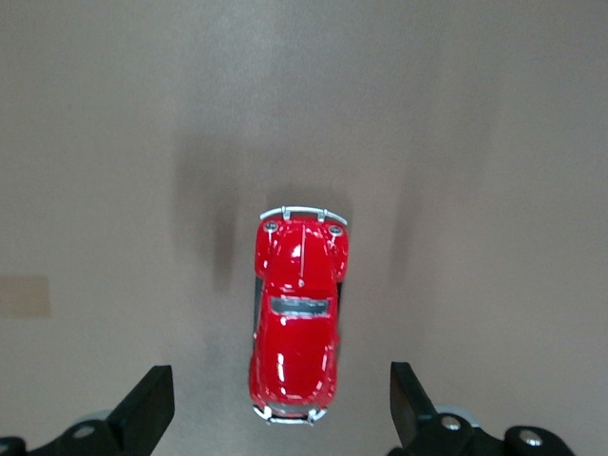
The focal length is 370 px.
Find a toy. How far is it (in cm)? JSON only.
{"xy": [296, 318], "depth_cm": 16.0}
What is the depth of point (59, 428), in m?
0.199
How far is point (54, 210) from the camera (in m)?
0.181
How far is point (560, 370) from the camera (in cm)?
21.1
